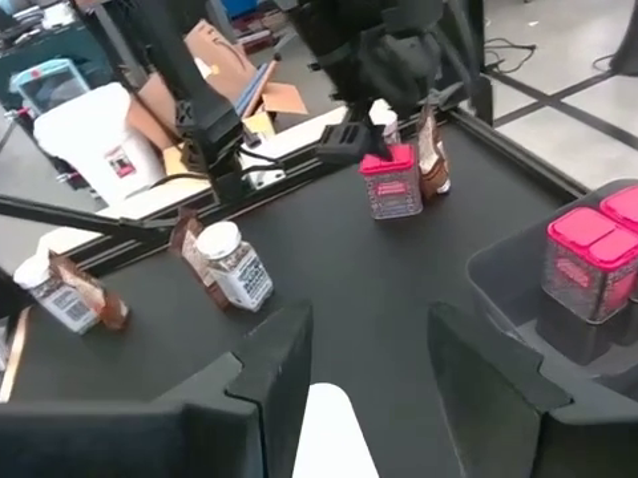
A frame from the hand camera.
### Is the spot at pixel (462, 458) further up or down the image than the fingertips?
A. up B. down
B.

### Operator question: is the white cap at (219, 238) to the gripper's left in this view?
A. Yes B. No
A.

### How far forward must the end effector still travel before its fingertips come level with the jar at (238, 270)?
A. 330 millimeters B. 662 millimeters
A.

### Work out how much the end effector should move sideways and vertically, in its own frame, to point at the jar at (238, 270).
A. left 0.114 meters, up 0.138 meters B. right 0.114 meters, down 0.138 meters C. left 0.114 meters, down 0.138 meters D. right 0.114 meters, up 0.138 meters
C.

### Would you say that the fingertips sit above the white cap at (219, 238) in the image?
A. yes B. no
B.

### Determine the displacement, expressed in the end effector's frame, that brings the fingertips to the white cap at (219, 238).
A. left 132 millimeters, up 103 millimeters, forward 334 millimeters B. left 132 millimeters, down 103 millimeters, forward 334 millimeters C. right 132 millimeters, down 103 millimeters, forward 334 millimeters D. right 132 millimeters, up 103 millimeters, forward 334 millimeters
B.

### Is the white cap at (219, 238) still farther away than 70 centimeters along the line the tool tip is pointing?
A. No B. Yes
A.

